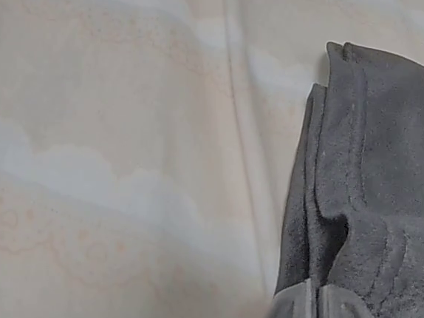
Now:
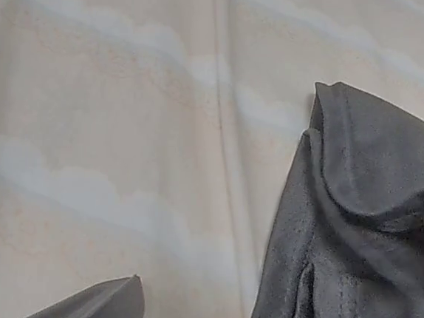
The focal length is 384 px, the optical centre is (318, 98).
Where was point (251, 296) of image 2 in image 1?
[272, 290]
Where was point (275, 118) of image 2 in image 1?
[293, 83]
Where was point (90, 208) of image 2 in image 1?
[82, 191]
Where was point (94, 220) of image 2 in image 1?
[86, 206]
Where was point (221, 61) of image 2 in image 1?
[230, 22]
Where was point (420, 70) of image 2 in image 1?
out of view
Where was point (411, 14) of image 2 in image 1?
out of view
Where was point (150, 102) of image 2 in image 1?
[151, 68]
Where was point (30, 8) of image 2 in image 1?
out of view
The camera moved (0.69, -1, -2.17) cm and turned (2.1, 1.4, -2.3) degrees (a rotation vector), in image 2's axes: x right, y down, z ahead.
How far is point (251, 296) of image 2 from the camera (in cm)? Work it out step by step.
In image 1: (272, 290)
Lens distortion: too large to triangulate
Depth ≈ 12.2 cm
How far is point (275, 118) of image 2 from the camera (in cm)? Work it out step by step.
In image 1: (293, 83)
Lens distortion: small
Without the rotation = (293, 83) rotated by (-2.1, -1.4, 2.3) degrees = (284, 96)
Shift in y = 96 - 118 = -22 px
Pixels from centre = 96 - 98 = -2 px
Depth = (focal length × move down - pixels from centre × move ahead) / shift = (384 × (-1) - (-2) × (-2.17)) / (-22) = (-384 - 4.34) / (-22) = -388.34 / (-22) = 17.7 cm
